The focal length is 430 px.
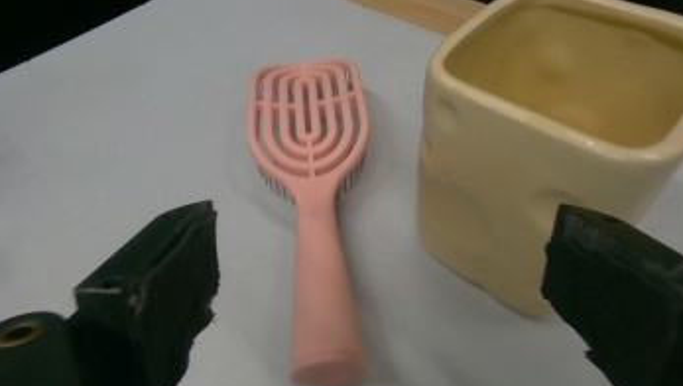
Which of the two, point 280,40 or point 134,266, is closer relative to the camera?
point 134,266

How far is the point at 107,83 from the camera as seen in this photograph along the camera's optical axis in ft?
1.187

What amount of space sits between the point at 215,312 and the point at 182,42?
27.7 centimetres

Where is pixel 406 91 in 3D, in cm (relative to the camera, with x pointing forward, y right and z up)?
(31.8, 4.8, 7.4)

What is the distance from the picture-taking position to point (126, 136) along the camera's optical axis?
0.314m

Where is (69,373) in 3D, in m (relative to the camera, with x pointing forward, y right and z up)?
(0.052, -0.034, -0.022)

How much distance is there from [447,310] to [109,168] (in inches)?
9.50

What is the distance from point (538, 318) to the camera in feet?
0.656

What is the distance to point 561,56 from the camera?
0.188m

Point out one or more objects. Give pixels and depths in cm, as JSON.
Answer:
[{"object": "brush handle", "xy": [319, 213], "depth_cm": 22.2}, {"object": "cup", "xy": [561, 136], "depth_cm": 12.4}]

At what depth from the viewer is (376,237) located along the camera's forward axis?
23.8 cm

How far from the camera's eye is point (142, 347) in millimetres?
63

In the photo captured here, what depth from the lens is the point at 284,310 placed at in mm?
215

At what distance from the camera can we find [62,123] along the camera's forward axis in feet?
1.089

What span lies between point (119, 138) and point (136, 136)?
0.013 m

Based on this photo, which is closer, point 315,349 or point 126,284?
point 126,284

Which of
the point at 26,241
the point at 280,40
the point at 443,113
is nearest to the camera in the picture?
the point at 443,113

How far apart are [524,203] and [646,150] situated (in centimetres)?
3.9
